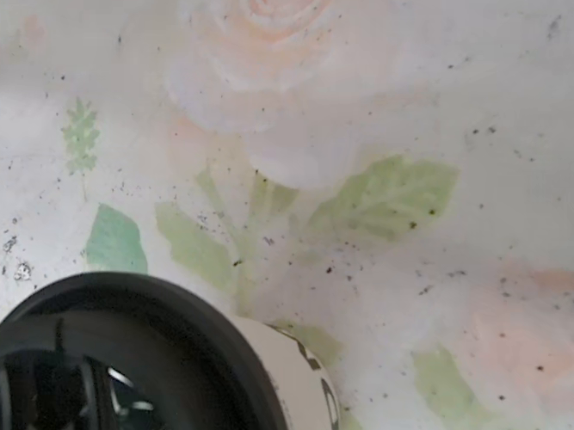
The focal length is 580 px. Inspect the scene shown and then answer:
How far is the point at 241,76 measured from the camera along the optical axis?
24.1 centimetres

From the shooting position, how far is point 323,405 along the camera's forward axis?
0.20 metres

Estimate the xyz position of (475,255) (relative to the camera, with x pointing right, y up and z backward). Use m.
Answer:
(0.060, -0.013, -0.209)

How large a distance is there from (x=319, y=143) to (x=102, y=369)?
0.448 ft

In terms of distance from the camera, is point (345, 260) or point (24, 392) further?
point (345, 260)

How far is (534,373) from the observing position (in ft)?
0.66

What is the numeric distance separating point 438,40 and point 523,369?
0.353ft

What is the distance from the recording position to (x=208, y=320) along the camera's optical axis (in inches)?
4.86

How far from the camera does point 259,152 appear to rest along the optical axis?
0.771 ft

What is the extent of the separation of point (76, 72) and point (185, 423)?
20.4cm

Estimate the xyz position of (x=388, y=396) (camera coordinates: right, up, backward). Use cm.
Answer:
(3.2, -5.9, -21.1)

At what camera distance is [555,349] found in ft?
0.66

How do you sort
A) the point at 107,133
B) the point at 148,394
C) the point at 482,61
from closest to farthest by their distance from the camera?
1. the point at 148,394
2. the point at 482,61
3. the point at 107,133

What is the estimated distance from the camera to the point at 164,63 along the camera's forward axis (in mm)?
252

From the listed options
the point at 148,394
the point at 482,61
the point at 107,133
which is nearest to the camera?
the point at 148,394

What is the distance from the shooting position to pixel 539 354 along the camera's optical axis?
20.1cm

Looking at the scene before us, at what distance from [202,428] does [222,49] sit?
17.0 cm

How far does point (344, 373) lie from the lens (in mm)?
215

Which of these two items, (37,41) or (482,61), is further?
(37,41)

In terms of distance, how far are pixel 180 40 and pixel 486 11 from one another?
0.12 metres

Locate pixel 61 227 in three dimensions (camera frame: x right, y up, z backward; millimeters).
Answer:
(-107, -6, -256)

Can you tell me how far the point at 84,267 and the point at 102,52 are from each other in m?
0.10

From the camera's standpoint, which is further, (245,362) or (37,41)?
(37,41)
